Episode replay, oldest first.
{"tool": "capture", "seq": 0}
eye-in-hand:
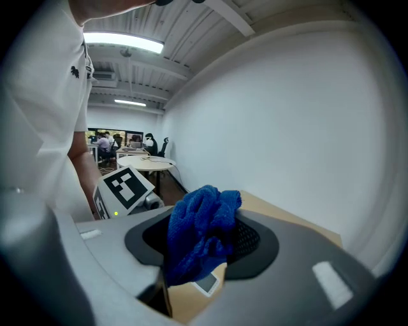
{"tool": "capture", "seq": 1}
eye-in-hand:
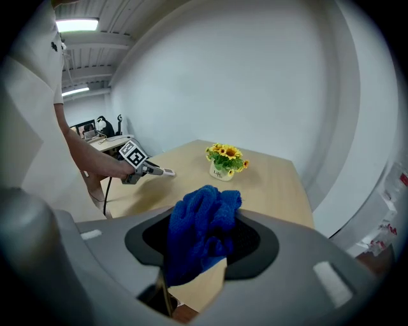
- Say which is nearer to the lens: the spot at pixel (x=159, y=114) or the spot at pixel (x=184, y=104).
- Of the spot at pixel (x=159, y=114) and the spot at pixel (x=184, y=104), the camera is closer to the spot at pixel (x=184, y=104).
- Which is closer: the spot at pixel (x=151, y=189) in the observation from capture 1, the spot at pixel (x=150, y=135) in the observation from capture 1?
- Looking at the spot at pixel (x=151, y=189) in the observation from capture 1 and the spot at pixel (x=150, y=135) in the observation from capture 1, what sits nearer the lens is the spot at pixel (x=151, y=189) in the observation from capture 1.
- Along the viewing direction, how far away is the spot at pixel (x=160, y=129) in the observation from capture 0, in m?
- The scene depth at the spot at pixel (x=160, y=129) in the observation from capture 0 is 3.76 m.
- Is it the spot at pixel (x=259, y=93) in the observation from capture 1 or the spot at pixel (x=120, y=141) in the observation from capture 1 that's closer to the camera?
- Of the spot at pixel (x=259, y=93) in the observation from capture 1 and the spot at pixel (x=120, y=141) in the observation from capture 1, the lower depth value goes to the spot at pixel (x=259, y=93) in the observation from capture 1.
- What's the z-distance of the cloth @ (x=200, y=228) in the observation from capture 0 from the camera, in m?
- The camera sees the cloth @ (x=200, y=228) in the observation from capture 0 at a depth of 0.07 m.
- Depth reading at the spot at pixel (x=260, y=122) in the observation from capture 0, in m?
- Relative to the camera, the spot at pixel (x=260, y=122) in the observation from capture 0 sits at a depth of 0.78 m.
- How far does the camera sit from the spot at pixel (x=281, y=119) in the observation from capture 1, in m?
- The distance between the lens and the spot at pixel (x=281, y=119) in the observation from capture 1 is 0.60 m.
